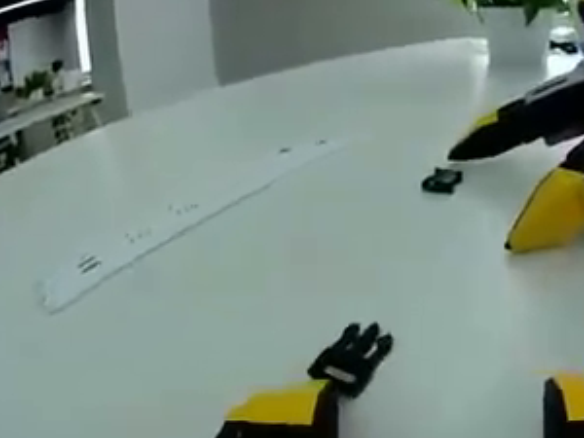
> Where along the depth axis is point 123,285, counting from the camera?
22.2 centimetres
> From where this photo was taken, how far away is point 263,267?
21.3 centimetres
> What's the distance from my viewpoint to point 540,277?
15.6 centimetres
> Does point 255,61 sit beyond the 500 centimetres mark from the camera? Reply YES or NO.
NO
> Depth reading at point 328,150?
35.8 centimetres
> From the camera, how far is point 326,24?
267.6 centimetres
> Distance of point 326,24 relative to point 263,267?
283.0 centimetres
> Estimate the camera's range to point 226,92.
80.5 centimetres
